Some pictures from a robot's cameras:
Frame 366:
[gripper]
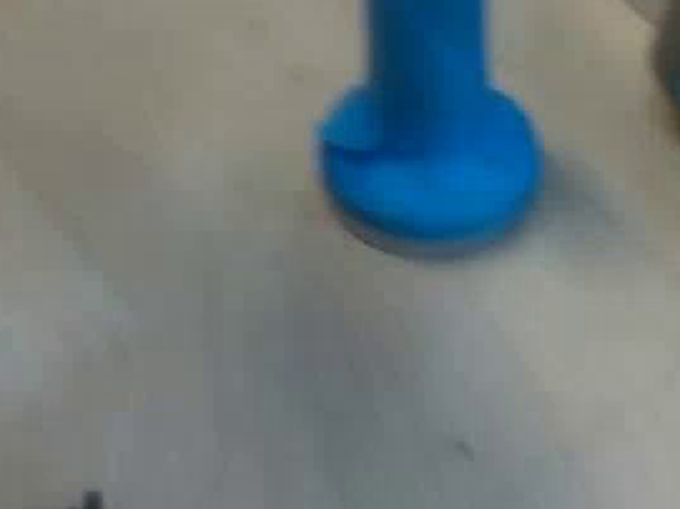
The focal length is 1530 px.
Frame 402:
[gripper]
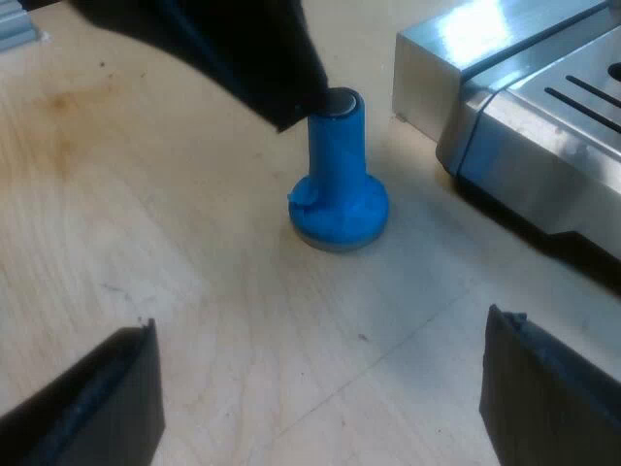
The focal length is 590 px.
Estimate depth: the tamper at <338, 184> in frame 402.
27.1 cm.
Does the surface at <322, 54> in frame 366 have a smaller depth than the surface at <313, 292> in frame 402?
No.
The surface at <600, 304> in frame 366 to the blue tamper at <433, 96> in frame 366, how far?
5.9 cm.
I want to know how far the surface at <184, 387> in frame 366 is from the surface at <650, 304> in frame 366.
10.1 cm.
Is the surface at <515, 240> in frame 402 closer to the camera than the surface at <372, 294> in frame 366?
Yes.
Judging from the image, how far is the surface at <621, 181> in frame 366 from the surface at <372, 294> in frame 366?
6.8 cm.
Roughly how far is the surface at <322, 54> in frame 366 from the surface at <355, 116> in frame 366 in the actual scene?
5.3 cm.
